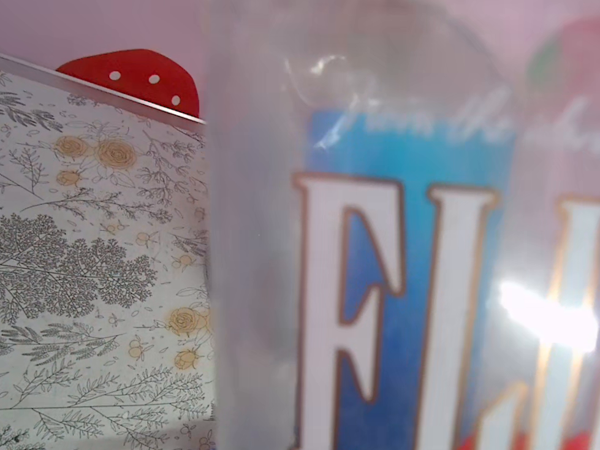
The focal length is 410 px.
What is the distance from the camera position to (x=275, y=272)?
0.214 feet

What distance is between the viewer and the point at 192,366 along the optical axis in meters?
0.44

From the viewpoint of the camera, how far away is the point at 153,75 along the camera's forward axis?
0.59 m

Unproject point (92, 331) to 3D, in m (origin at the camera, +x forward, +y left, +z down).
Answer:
(0.435, 0.190, 0.098)

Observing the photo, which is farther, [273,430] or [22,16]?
[22,16]

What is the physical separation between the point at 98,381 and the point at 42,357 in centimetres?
4.9

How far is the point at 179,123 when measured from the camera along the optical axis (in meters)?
0.60

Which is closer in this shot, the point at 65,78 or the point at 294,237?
the point at 294,237

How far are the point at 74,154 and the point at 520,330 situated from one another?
557 millimetres

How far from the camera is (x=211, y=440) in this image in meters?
0.41

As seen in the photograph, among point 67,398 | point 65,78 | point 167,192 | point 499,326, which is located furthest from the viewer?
point 65,78

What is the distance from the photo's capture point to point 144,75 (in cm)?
59.2

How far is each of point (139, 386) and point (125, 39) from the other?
36.8 centimetres

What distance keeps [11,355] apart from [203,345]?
0.15 meters

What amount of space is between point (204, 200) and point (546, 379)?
52.7 cm

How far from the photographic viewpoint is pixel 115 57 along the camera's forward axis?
57.7 centimetres

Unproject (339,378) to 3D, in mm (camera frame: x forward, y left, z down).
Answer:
(48, -5, 17)

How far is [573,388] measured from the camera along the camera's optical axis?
4.6cm

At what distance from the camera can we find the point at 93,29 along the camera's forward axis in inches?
21.79

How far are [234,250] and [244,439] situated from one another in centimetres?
3.7

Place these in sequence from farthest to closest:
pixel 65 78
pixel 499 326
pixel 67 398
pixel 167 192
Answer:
pixel 65 78, pixel 167 192, pixel 67 398, pixel 499 326

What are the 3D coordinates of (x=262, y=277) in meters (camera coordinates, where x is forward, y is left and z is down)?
(0.072, 0.006, 0.009)

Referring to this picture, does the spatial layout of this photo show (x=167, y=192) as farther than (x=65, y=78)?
No
